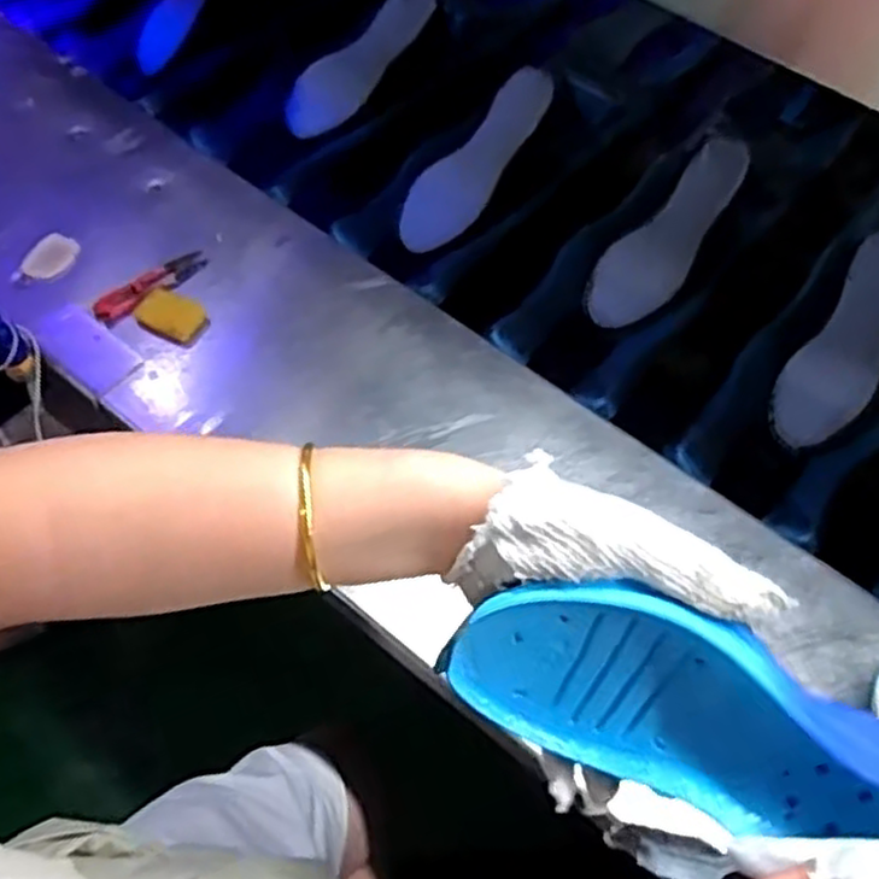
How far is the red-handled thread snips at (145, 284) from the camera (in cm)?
72.3
